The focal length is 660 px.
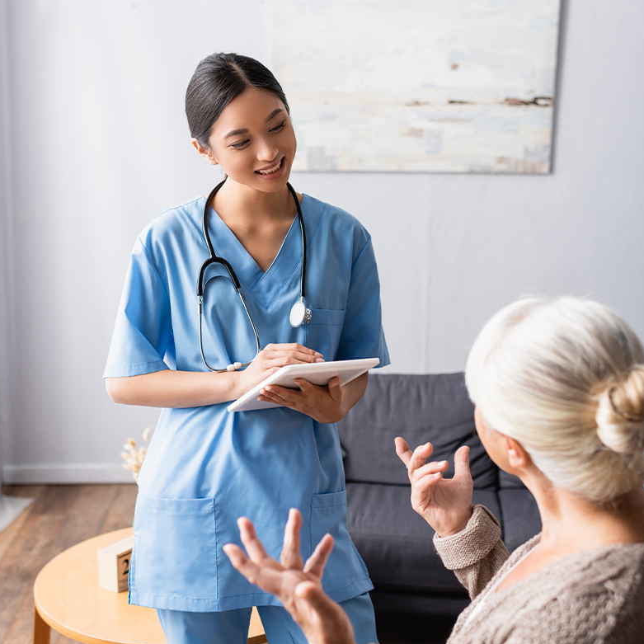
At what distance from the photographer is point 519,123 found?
3044 millimetres

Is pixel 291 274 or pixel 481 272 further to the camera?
pixel 481 272

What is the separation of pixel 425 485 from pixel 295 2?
2636 mm

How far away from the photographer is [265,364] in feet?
3.48

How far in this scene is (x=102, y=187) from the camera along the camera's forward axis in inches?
125

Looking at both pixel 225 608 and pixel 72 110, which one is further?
pixel 72 110

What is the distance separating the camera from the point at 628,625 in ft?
2.35

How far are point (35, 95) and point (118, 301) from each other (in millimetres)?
1034

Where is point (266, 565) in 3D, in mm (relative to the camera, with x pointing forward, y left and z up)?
(724, 61, -267)

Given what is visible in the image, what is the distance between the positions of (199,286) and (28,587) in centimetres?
180

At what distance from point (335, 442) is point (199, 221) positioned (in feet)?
1.58

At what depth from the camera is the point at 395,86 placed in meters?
3.03

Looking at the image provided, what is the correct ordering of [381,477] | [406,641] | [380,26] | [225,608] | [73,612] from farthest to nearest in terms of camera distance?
[380,26] → [381,477] → [406,641] → [73,612] → [225,608]

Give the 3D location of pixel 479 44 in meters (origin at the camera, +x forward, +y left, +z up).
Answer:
(2.99, -0.71, 1.26)

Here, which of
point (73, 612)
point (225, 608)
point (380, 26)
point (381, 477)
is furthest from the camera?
point (380, 26)

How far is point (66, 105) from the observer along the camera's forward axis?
3.11 meters

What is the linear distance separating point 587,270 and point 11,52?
2.90m

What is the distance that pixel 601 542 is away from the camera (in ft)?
2.60

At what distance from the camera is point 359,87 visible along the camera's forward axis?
120 inches

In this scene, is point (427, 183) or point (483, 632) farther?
point (427, 183)

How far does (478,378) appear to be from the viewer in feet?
2.77

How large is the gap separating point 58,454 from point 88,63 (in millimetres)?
1914

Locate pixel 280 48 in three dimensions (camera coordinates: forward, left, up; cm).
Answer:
(302, 19, 125)
